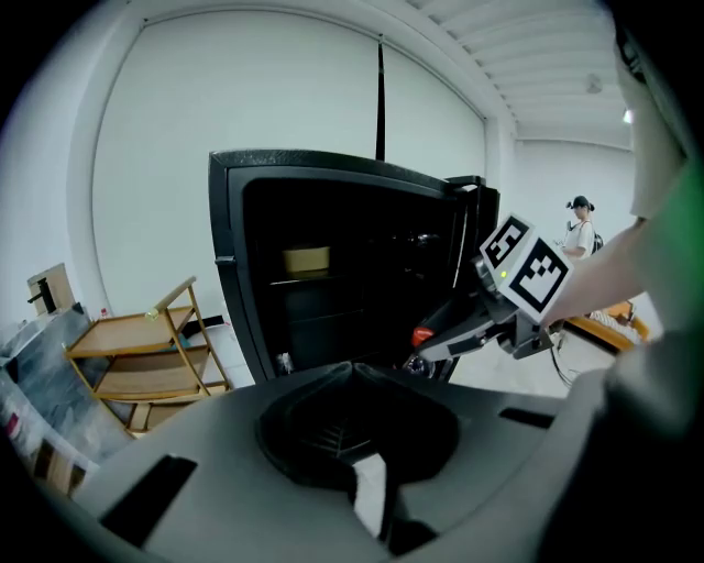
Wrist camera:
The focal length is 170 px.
camera depth of pixel (375, 175) (m) = 0.189
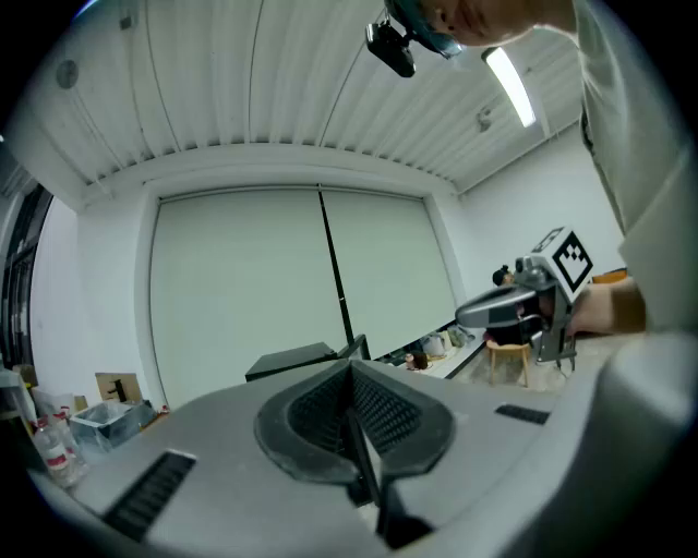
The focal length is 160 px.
camera depth of pixel (219, 379) (m) = 1.031
